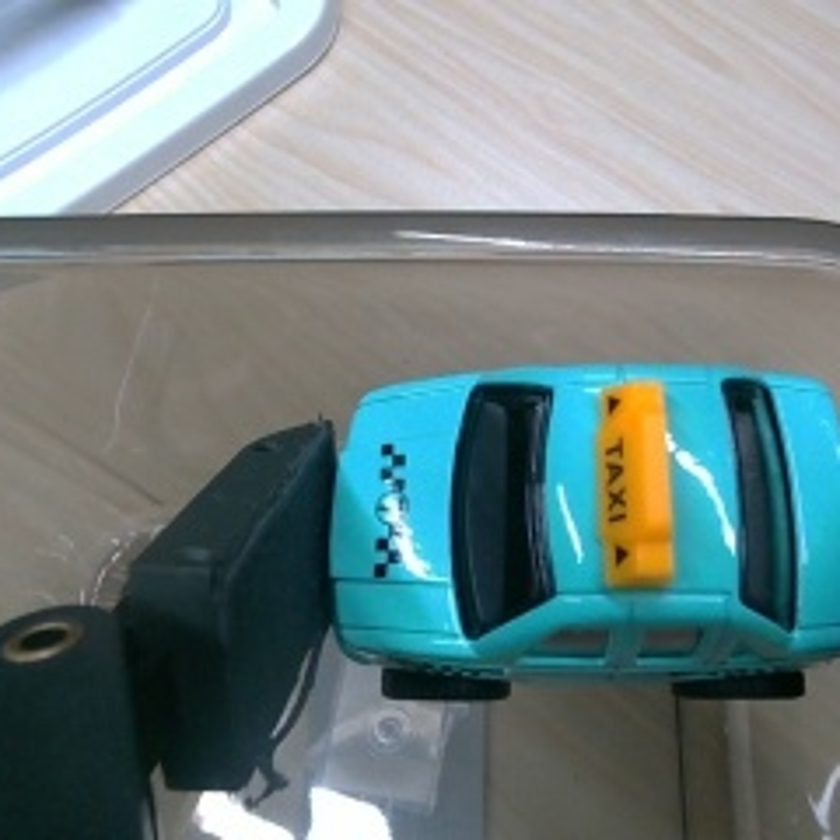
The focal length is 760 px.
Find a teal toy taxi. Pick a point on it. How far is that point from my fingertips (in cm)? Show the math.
Where the fingertips would meet: at (583, 463), depth ≈ 11.2 cm
Teal toy taxi: at (589, 516), depth ≈ 8.0 cm
Ahead = object depth − fingertip depth = 8.0 − 11.2 = -3.2 cm
Right of the fingertips ≈ -0.2 cm
Down from the fingertips ≈ 0.4 cm
Total distance = √(ahead² + right² + down²) = √((-3.2)² + (-0.2)² + 0.4²) = 3.2 cm
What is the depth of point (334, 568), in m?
0.087
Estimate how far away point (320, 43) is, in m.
0.313
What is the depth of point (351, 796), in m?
0.211
